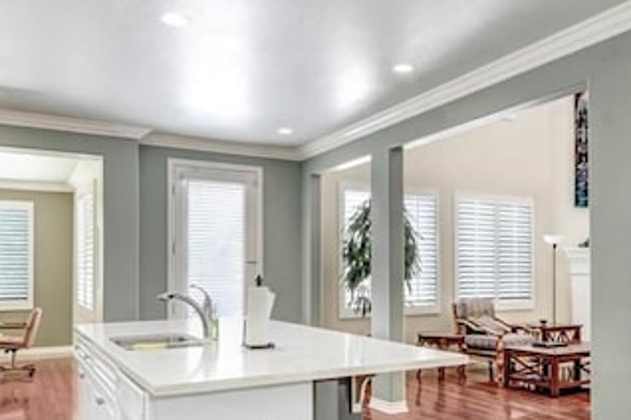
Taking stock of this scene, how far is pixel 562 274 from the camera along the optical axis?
29.2 feet

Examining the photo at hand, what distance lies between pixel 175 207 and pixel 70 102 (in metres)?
1.68

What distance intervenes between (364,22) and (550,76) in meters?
1.20

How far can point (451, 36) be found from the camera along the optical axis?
372 cm

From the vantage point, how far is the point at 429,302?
7906 mm

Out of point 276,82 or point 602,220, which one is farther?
point 276,82

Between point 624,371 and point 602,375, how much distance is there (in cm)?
15

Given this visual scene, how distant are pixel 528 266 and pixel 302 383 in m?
7.18

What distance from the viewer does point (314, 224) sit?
7.07 m

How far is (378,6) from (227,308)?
432 cm

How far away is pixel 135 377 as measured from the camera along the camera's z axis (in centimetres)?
216

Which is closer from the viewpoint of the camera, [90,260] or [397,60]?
[397,60]

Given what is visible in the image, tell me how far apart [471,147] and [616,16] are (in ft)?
17.3

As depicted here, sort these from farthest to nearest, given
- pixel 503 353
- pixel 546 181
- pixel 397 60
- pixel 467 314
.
1. pixel 546 181
2. pixel 467 314
3. pixel 503 353
4. pixel 397 60

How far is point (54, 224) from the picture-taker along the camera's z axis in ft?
31.6

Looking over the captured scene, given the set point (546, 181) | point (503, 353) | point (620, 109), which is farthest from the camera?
point (546, 181)

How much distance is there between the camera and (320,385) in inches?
94.2

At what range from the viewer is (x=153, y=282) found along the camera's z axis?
6.53 m

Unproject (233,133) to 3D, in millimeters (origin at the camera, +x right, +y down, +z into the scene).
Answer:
(-812, -751, 6384)

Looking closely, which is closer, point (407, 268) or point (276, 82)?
point (276, 82)

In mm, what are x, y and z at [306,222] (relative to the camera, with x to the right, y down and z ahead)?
(-82, 169, 7101)

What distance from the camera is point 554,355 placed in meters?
5.67

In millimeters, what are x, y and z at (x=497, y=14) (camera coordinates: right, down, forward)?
(1003, -1057, 3380)
